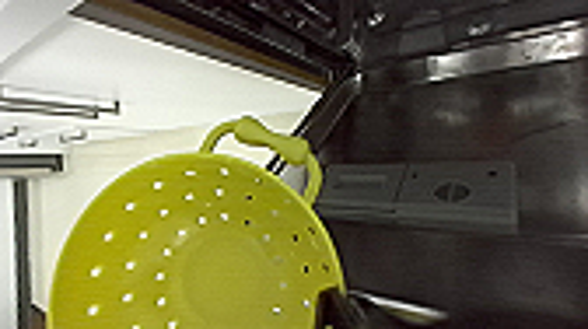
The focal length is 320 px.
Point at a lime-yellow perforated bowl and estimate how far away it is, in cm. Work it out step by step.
Location: (197, 250)
Opposite edges: (78, 224), (320, 224)
Size in the image = 320 - 78 = 242 px
Real size ≈ 12.3 cm
Depth = focal length × real size / size in the image = 320 × 12.3 / 242 = 16.3 cm
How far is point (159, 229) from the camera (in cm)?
17.6
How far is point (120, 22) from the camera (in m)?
0.360
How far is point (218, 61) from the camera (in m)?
0.500
